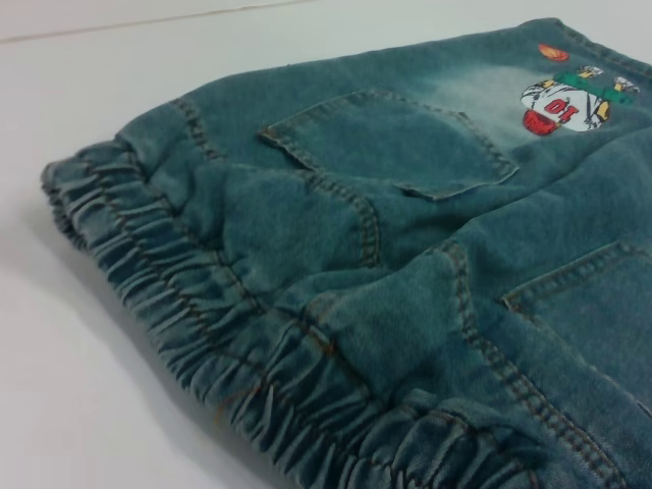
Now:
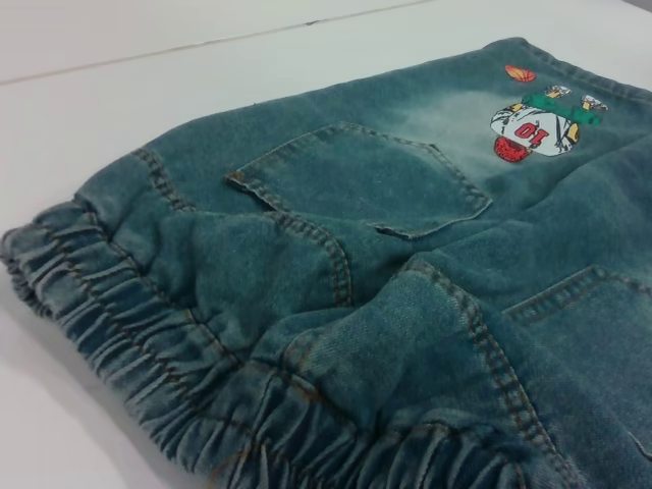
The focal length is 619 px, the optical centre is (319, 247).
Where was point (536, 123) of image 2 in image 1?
[566, 100]
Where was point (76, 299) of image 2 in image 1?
[110, 231]
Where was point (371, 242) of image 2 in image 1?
[398, 202]
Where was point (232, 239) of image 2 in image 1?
[263, 189]
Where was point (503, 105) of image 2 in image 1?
[535, 81]
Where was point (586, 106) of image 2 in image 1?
[618, 87]
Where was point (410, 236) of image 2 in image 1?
[435, 198]
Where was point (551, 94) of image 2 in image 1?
[583, 74]
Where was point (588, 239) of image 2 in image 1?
[612, 212]
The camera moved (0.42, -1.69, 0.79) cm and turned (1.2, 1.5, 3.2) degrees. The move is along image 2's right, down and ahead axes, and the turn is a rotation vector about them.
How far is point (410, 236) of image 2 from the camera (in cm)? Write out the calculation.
In image 1: (435, 198)
Lens distortion: small
Corrected for the turn = (435, 198) rotated by (-1.2, -1.5, -3.2) degrees = (416, 205)
Parallax in y = 205 − 236 = -31 px
Pixels from centre = 205 − 247 = -42 px
Depth = (focal length × move down − pixels from centre × move ahead) ÷ parallax = (619 × (-1.69) − (-42) × 0.79) ÷ (-31) = (-1046.11 − (-33.18)) ÷ (-31) = -1012.93 ÷ (-31) = 32.7 cm
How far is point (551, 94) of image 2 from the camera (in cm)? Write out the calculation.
In image 1: (583, 74)
Lens distortion: small
Corrected for the turn = (583, 74) rotated by (-1.2, -1.5, -3.2) degrees = (553, 76)
Parallax in y = 76 − 94 = -18 px
Pixels from centre = 76 − 247 = -171 px
Depth = (focal length × move down − pixels from centre × move ahead) ÷ parallax = (619 × (-1.69) − (-171) × 0.79) ÷ (-18) = (-1046.11 − (-135.09)) ÷ (-18) = -911.02 ÷ (-18) = 50.6 cm
